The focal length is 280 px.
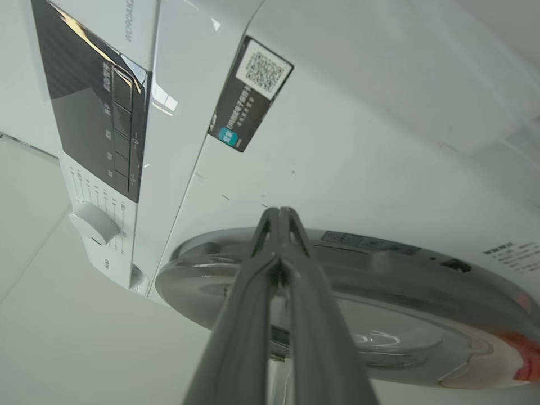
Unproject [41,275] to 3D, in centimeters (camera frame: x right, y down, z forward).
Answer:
(-94.3, 30.1, 113.8)

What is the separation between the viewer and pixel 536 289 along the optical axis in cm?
22.4

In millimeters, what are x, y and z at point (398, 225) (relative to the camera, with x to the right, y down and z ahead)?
(93, 17, 200)

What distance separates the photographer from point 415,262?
21.6 centimetres

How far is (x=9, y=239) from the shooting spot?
1.164 meters

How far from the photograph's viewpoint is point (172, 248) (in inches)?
12.34

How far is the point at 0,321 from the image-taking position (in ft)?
3.356

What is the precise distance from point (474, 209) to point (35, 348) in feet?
4.443

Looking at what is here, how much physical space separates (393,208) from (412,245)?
0.043 m

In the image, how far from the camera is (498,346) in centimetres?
23.3

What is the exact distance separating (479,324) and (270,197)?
0.622 ft

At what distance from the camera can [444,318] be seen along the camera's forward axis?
20.3 cm

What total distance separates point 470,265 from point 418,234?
0.056 meters

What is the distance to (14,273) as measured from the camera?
111.4cm

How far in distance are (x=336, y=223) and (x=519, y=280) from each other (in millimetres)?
164

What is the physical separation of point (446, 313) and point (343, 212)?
0.354 ft

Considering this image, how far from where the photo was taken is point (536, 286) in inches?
8.74

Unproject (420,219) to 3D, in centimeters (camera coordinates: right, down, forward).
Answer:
(10.6, 1.2, 19.3)
